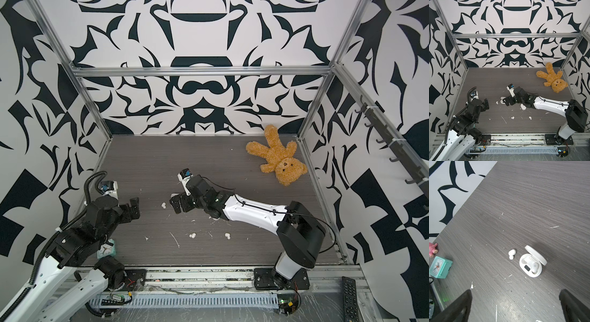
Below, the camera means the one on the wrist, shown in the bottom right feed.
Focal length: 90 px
The Euclidean distance from the gripper fingertips to the open charging case @ (531, 275) is 0.124 meters.
